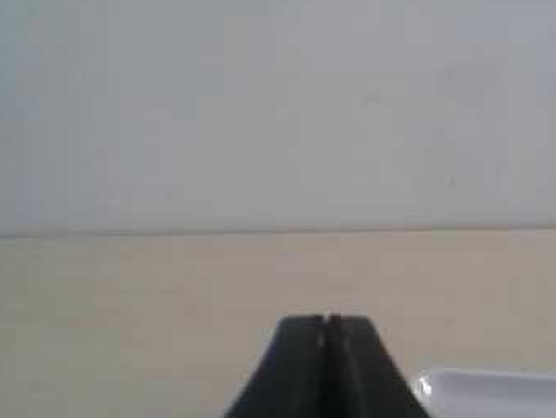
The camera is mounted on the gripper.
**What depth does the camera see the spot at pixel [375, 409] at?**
8.9 cm

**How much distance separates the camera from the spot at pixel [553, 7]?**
63.3 cm

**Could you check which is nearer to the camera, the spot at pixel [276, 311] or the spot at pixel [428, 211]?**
The spot at pixel [276, 311]

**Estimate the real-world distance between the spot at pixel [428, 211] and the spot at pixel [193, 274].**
22.2 cm

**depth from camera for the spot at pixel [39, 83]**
63.4 cm

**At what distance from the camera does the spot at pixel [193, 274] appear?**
64.0 cm

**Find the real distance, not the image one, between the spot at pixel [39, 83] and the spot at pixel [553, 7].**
41.6 cm

